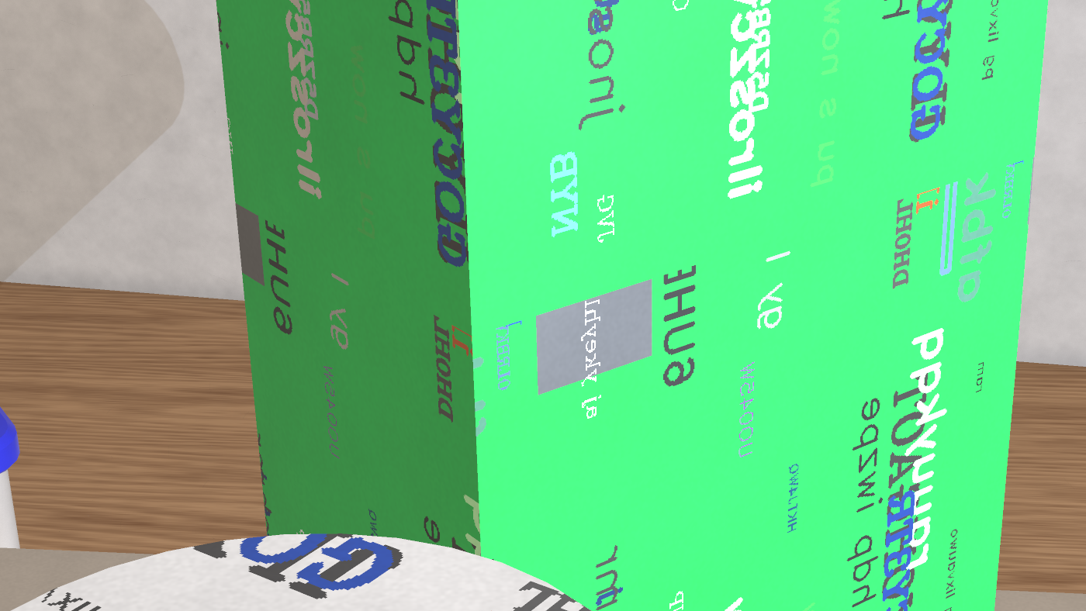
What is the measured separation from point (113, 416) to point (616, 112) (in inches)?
92.68

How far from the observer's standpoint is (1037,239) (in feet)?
8.258

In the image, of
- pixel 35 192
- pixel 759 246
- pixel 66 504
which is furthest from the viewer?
pixel 35 192

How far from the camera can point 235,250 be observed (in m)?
2.828

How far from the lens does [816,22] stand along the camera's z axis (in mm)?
244

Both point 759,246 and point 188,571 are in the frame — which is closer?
point 188,571

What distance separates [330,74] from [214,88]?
254.9 centimetres

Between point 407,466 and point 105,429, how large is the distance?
2.292 meters

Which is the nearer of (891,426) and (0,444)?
(891,426)

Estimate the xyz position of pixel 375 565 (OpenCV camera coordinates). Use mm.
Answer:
(-16, 25, 179)

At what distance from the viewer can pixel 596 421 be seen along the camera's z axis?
0.795 feet

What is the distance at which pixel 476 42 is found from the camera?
0.694 ft

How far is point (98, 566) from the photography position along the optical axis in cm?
38.6

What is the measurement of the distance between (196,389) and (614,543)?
7.785 feet

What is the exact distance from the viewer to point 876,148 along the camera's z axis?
259 millimetres

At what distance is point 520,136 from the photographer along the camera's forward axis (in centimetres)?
22.0

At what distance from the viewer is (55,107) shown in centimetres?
280.4

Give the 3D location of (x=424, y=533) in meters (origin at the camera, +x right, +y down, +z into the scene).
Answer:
(-0.016, 0.031, 0.249)

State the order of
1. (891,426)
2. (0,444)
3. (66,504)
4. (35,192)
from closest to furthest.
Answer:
(891,426)
(0,444)
(66,504)
(35,192)

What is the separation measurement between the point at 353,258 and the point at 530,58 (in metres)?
0.043

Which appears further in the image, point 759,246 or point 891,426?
point 891,426

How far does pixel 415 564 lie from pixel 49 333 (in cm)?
268.2

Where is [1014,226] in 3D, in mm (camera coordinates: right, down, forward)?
(73, -12, 284)
